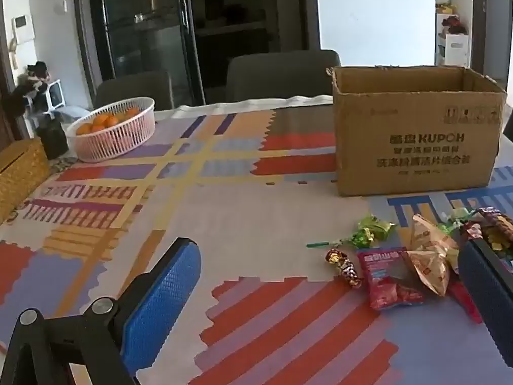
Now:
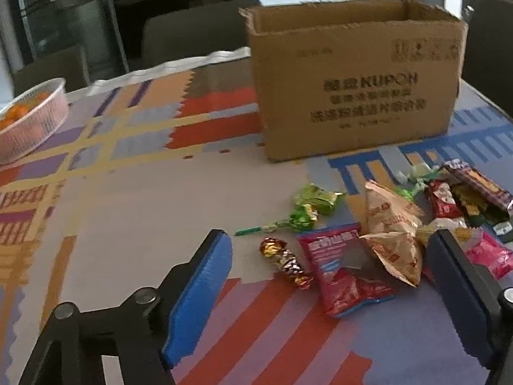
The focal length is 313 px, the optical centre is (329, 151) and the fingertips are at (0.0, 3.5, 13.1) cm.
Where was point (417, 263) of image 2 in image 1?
[444, 279]
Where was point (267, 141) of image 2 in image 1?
[339, 178]
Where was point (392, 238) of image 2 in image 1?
[427, 255]
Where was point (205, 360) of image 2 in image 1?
[269, 332]
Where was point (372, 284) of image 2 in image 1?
[408, 290]
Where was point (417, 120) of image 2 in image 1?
[462, 172]
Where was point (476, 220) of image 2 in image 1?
[498, 254]
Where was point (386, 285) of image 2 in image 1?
[419, 293]
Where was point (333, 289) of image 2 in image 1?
[378, 291]
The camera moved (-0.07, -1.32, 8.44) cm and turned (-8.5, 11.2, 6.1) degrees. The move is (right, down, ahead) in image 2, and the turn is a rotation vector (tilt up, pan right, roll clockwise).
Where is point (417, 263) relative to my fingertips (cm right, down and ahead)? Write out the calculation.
In image 1: (444, 279)
Lens distortion: too large to triangulate
Depth by eye ≈ 21.8 cm
Right of the camera ≈ 6.6 cm
Down from the camera ≈ 8.4 cm
From the fingertips = (right, down, depth) - fingertips = (6.6, 8.4, 21.8) - (0.0, 3.5, 13.1) = (6.6, 4.9, 8.7) cm
Between the fingers? no
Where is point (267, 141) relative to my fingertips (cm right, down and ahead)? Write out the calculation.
In image 1: (339, 178)
Lens distortion: too large to triangulate
Depth by eye ≈ 33.5 cm
Right of the camera = (x - centre x) · depth / focal length = (267 - 329) · 33.5 / 313 = -6.6 cm
Down from the camera = (y - centre y) · depth / focal length = (141 - 151) · 33.5 / 313 = -1.1 cm
From the fingertips = (right, down, depth) - fingertips = (-6.6, -1.1, 33.5) - (0.0, 3.5, 13.1) = (-6.6, -4.6, 20.4) cm
Between the fingers? no
